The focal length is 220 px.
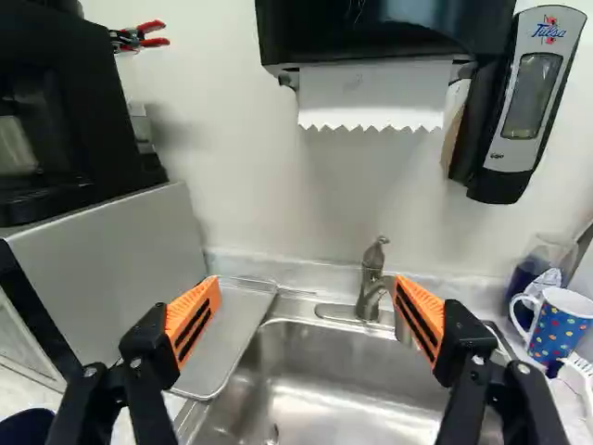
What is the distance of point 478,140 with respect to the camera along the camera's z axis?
393 mm

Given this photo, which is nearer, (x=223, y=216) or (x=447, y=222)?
(x=447, y=222)

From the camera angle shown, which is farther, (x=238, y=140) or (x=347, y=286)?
(x=347, y=286)

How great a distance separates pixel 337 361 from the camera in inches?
22.23

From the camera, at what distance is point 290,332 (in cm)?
57.1

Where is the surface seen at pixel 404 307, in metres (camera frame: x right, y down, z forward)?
(0.073, 0.055, 0.162)

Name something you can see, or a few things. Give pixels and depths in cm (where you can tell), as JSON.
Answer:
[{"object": "paper towel dispenser", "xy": [380, 32], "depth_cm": 25.0}, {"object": "dotted blue mug", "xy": [561, 324]}, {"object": "flat grey tray", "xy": [228, 336], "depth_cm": 52.0}]

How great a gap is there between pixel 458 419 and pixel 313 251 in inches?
22.27

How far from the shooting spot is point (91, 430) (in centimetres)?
8.3

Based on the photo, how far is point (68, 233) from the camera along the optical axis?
0.334m

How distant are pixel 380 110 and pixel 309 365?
601 mm

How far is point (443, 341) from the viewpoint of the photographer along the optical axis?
11.6 centimetres

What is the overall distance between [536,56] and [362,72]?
10.69 inches

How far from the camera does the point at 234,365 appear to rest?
44.5 cm

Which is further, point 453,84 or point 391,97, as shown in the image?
point 453,84

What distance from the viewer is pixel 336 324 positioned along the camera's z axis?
552 millimetres

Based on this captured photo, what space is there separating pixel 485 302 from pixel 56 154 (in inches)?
37.50

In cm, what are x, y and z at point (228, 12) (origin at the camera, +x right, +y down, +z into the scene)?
(-15.9, -45.6, 45.0)
